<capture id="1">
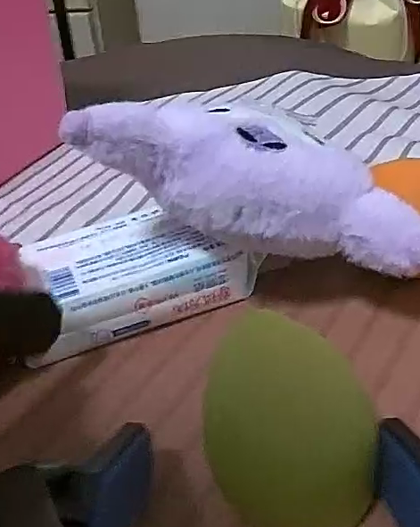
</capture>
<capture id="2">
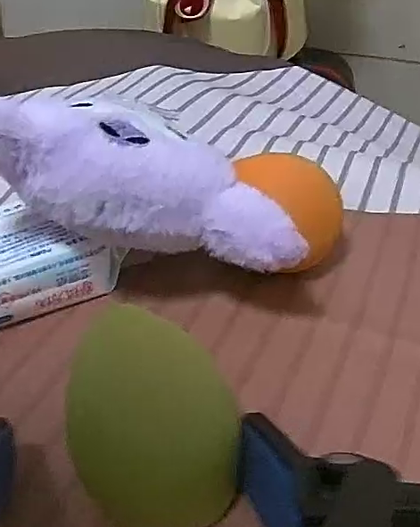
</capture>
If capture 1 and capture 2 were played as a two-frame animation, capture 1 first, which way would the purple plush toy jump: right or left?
left
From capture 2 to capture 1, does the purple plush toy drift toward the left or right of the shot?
right
